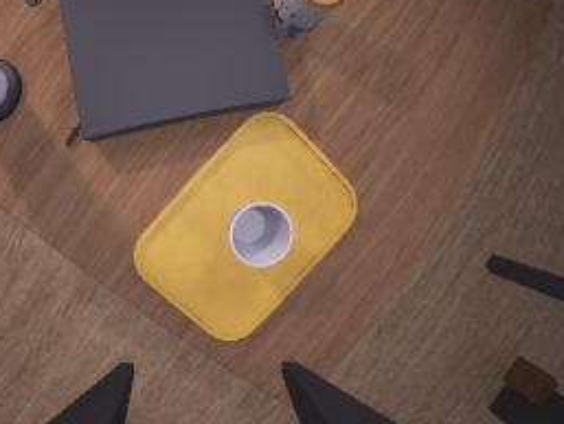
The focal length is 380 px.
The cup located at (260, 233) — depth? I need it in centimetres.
48.9 centimetres.
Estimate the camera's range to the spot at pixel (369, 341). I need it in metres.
1.491 metres.
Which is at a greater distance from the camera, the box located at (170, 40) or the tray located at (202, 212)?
The tray.
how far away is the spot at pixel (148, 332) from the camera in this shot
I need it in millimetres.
1231 millimetres.
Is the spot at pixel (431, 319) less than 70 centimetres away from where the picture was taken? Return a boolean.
False
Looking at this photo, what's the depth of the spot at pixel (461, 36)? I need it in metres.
0.565 metres.
